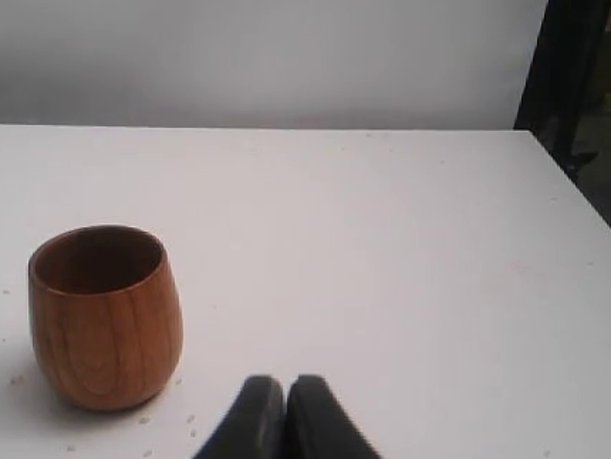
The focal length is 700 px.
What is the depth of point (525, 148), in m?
0.679
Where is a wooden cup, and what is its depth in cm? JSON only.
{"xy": [107, 330], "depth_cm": 33.3}
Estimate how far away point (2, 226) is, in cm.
52.4
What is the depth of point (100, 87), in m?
0.709
